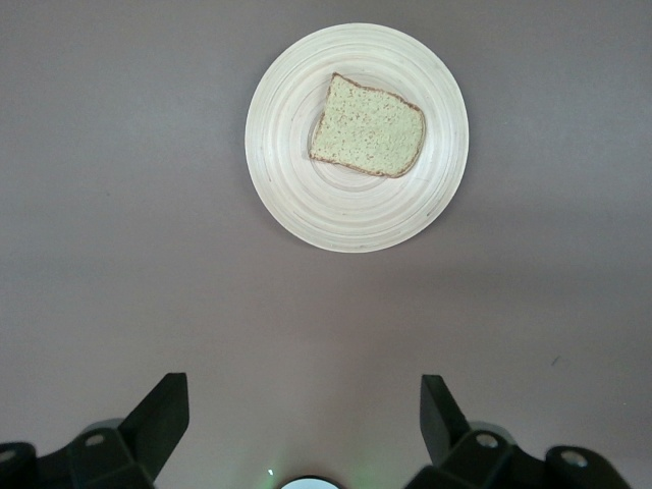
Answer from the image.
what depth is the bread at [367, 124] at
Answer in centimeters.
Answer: Somewhere near 53.5 centimeters.
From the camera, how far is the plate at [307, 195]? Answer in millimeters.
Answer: It's about 573 millimeters away.
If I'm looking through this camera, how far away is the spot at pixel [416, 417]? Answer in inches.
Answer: About 26.1 inches from the camera.
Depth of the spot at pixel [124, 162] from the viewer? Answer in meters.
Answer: The spot at pixel [124, 162] sits about 0.595 meters away.
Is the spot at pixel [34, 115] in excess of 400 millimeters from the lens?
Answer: Yes
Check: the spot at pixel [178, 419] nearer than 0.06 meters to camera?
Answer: No
